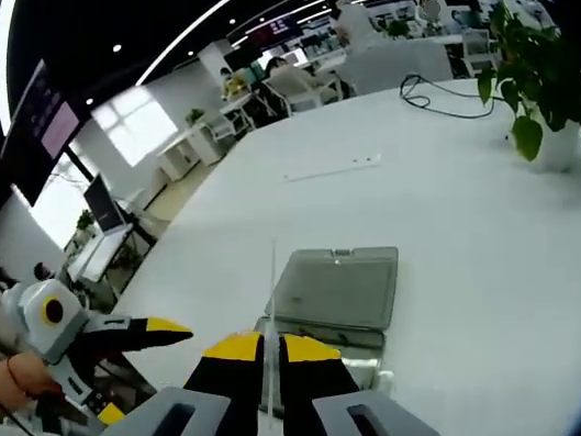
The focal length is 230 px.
The distance from the camera to the spot at pixel <298, 105> is 211 centimeters.
The straight-line distance between the spot at pixel <102, 120> and the spot at pixel <261, 134> is 495 centimeters.
Looking at the spot at pixel <365, 378> and the spot at pixel <102, 120>, what sits nearer the lens is the spot at pixel <365, 378>.
The distance between the lens and the spot at pixel <201, 350> is 33 centimeters.
Seen from the camera, of the spot at pixel <169, 125> and the spot at pixel <261, 134> the further one is the spot at pixel <169, 125>.
The camera is separated from the spot at pixel <213, 362> by 7 centimeters.
Straight-line distance, the spot at pixel <298, 105> to the spot at pixel <365, 378>: 230 centimeters.
